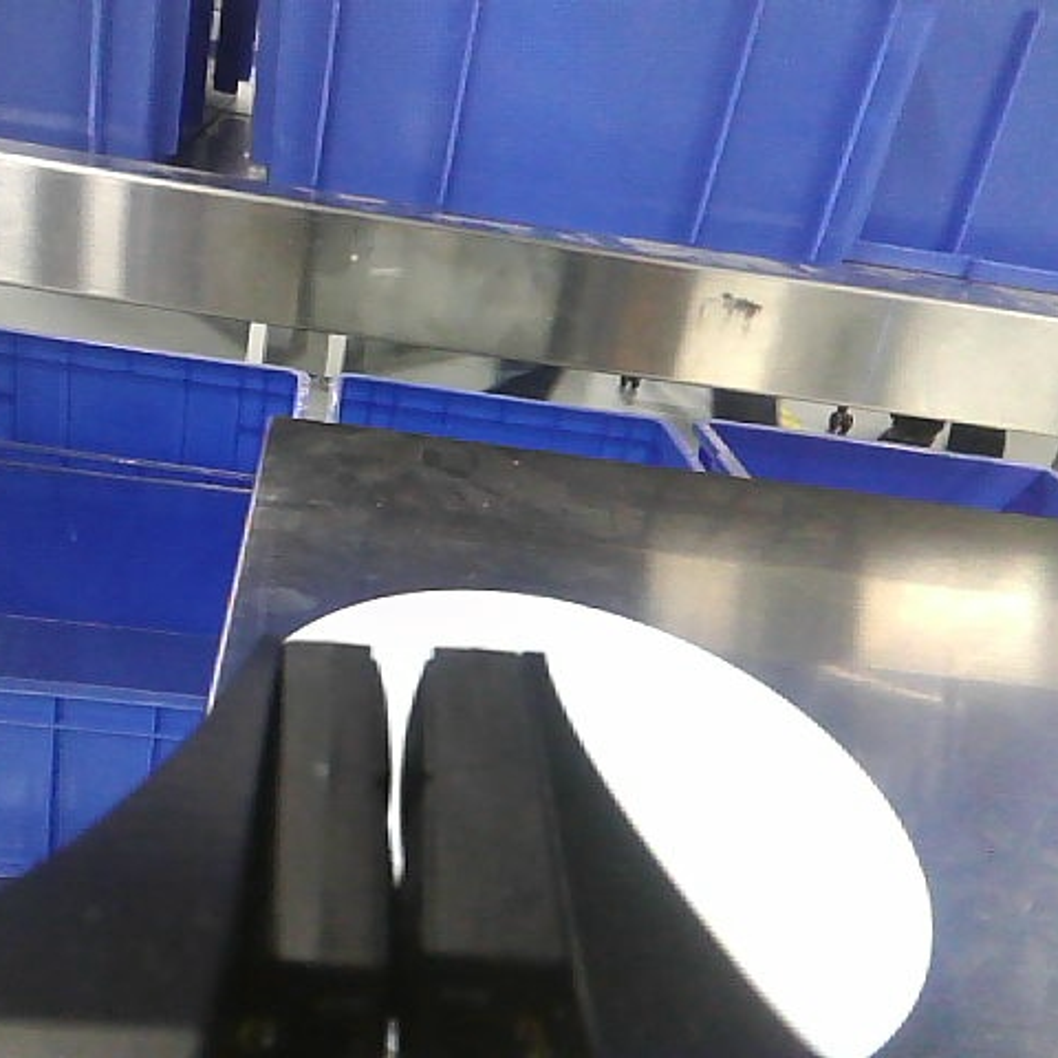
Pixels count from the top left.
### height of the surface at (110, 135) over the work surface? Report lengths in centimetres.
Its height is 11.3 cm.

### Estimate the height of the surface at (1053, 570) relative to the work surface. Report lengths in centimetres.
It's 0.0 cm up.

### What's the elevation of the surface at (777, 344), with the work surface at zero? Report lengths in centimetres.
It's 7.0 cm up.

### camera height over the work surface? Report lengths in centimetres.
The camera is at 22.5 cm.

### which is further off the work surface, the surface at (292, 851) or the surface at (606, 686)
It's the surface at (292, 851).

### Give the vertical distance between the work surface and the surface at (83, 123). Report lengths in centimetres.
Its height is 11.6 cm.

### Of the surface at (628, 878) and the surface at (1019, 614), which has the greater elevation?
It's the surface at (628, 878).

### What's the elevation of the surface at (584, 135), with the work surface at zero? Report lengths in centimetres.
Its height is 14.3 cm.

